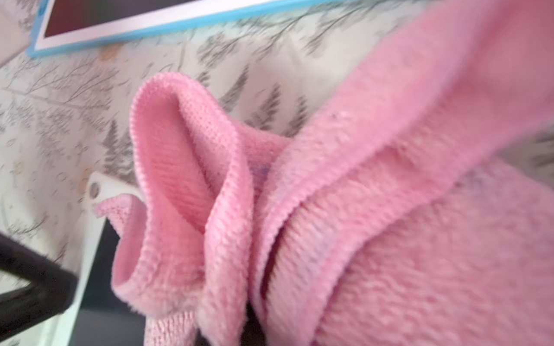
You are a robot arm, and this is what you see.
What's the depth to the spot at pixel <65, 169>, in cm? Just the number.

16.1

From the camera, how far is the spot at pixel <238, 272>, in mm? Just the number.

76

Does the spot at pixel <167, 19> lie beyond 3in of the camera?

yes

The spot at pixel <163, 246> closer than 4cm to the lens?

no

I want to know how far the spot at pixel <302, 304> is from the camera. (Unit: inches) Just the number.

3.0

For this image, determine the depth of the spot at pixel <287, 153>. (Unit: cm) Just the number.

8.6

